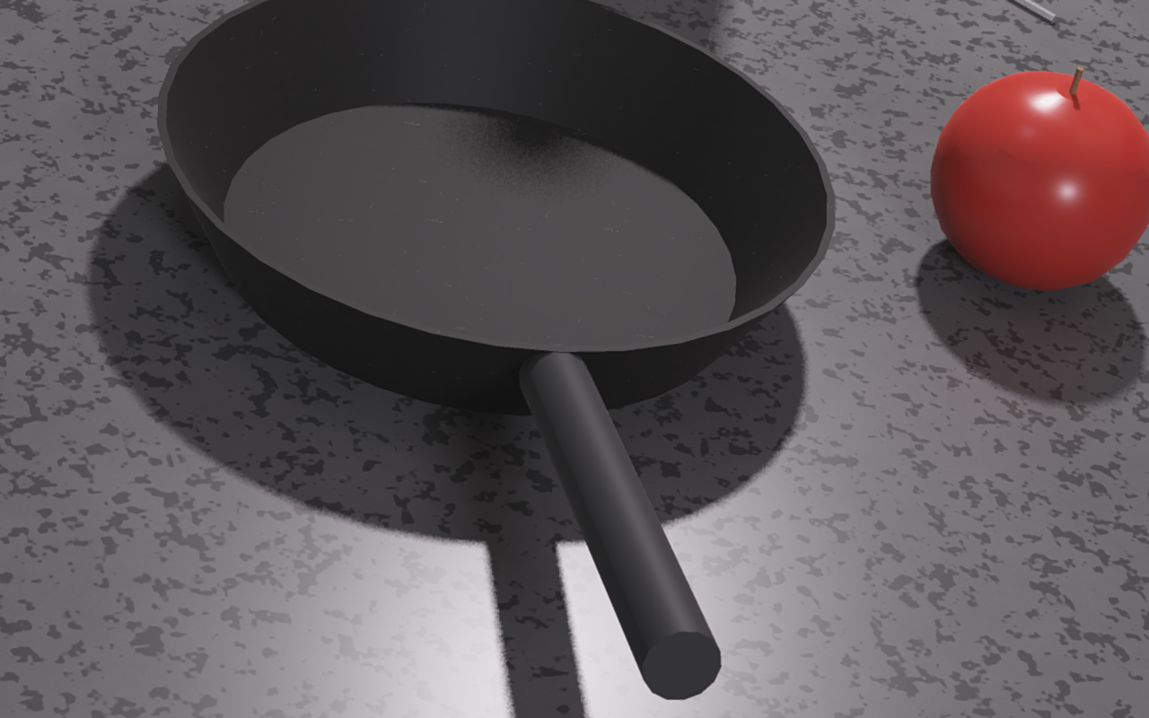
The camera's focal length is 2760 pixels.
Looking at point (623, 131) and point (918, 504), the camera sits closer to point (918, 504).
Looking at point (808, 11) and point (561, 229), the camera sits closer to point (561, 229).
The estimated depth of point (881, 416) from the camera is 95.3 centimetres.
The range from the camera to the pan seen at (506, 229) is 99.8 centimetres.
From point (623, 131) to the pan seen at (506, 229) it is 8.3 centimetres.
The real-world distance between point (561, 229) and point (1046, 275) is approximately 17.8 centimetres.
